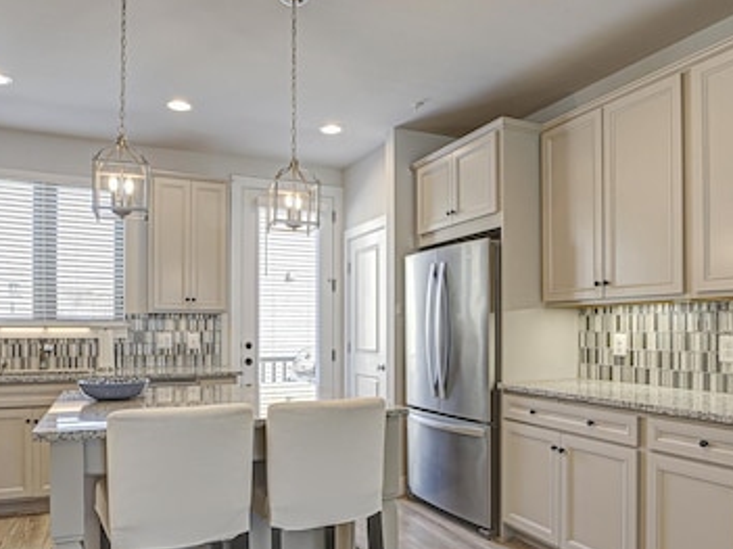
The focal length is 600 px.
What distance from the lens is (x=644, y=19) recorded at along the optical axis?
2.98 m

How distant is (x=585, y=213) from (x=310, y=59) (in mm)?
1707

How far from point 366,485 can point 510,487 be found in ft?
5.04

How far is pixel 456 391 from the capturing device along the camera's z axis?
361 cm

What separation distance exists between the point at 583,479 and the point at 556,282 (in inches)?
45.1

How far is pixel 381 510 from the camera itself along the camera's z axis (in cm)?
215

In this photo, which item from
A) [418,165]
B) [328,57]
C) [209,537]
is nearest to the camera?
[209,537]

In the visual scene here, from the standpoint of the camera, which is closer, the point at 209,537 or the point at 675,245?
the point at 209,537

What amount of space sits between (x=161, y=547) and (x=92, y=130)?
3.48 meters

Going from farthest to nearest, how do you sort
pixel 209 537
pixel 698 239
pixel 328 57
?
1. pixel 328 57
2. pixel 698 239
3. pixel 209 537

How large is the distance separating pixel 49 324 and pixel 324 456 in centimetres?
314

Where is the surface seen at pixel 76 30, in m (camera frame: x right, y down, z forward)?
(-1.42, -1.17, 2.96)

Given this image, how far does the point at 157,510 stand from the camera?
5.74ft

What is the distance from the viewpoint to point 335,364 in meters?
5.16

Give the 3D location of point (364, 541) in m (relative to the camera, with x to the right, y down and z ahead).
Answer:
(-0.02, 1.52, 3.27)

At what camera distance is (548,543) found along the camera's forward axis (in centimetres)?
304

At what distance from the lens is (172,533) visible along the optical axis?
5.82ft

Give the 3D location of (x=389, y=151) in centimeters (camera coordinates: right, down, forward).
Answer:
(15, -87, 443)

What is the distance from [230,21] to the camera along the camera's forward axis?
2913 mm

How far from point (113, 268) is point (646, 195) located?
12.0 feet

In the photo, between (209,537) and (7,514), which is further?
(7,514)

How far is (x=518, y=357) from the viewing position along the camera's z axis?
3502 millimetres

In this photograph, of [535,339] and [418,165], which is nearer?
[535,339]
